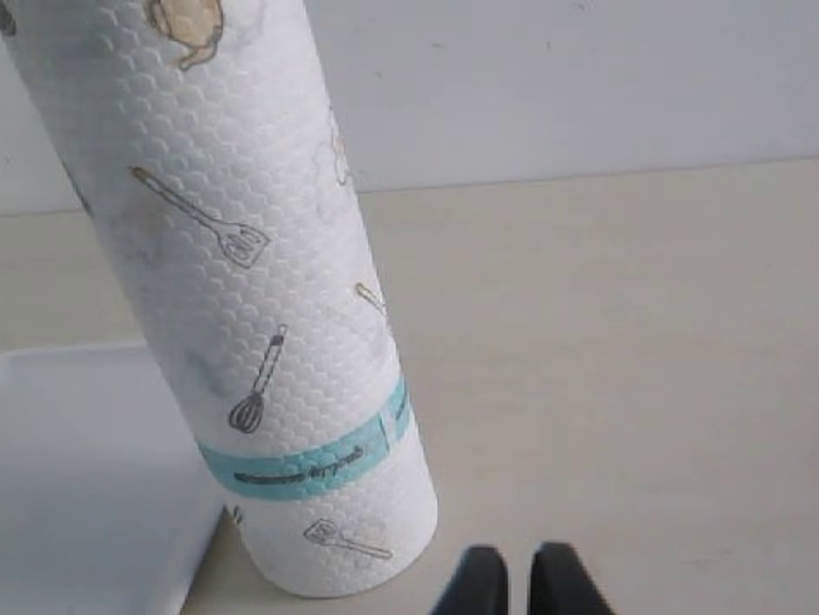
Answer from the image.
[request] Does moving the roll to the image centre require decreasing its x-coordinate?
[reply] No.
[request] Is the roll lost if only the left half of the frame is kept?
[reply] No.
